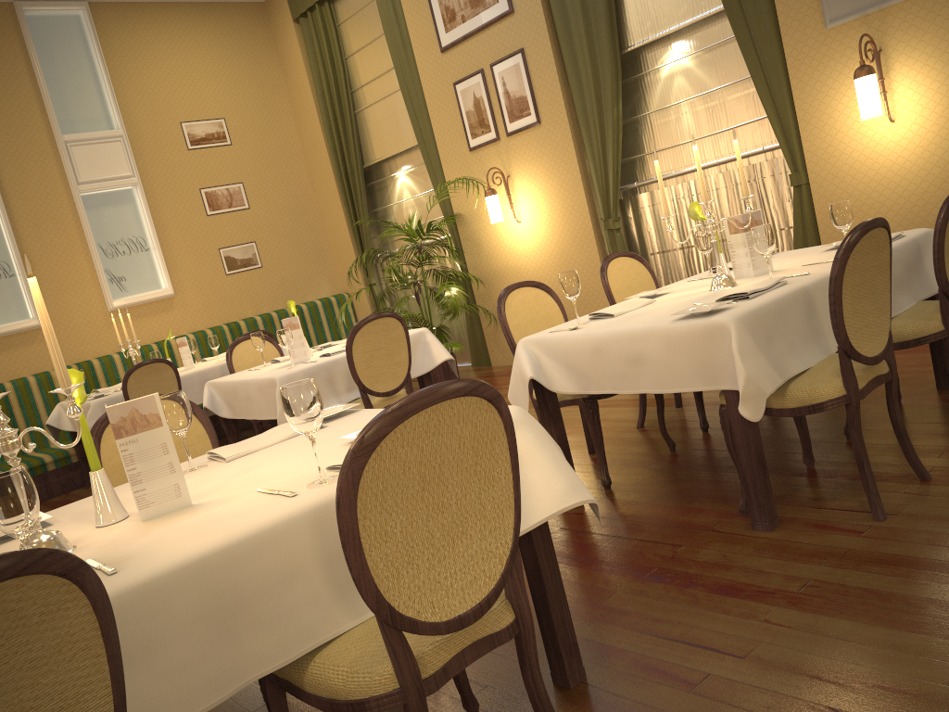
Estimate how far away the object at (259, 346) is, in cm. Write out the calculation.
Edge pixels: (255, 331), (264, 366)
Physical span ≈ 23.3 cm
Span in the image = √((264 − 255)² + (366 − 331)²) = 36 px
Focal length ≈ 820 px
Distance from the camera = focal length × physical span ÷ span in the image = 820 × 23.3 ÷ 36 = 530.7 cm
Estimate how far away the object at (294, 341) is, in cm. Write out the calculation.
Edge pixels: (291, 316), (303, 362)
Physical span ≈ 29.0 cm
Span in the image = √((303 − 291)² + (362 − 316)²) = 48 px
Distance from the camera = focal length × physical span ÷ span in the image = 820 × 29.0 ÷ 48 = 495.4 cm
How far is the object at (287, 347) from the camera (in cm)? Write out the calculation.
Edge pixels: (281, 329), (293, 365)
Physical span ≈ 22.1 cm
Span in the image = √((293 − 281)² + (365 − 329)²) = 38 px
Distance from the camera = focal length × physical span ÷ span in the image = 820 × 22.1 ÷ 38 = 476.9 cm
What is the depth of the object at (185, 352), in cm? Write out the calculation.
Edge pixels: (180, 336), (190, 368)
Physical span ≈ 28.3 cm
Span in the image = √((190 − 180)² + (368 − 336)²) = 34 px
Distance from the camera = focal length × physical span ÷ span in the image = 820 × 28.3 ÷ 34 = 682.5 cm
